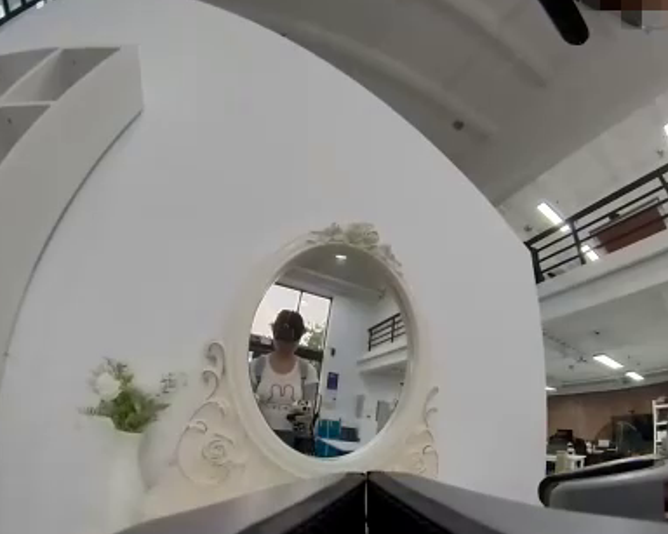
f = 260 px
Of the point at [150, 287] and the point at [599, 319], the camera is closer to the point at [150, 287].
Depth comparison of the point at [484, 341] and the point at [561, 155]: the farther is the point at [561, 155].
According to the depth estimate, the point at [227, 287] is 62.9 cm from the camera.
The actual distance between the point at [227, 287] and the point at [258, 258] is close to 11.3 cm.
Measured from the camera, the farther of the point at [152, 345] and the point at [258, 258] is the point at [258, 258].
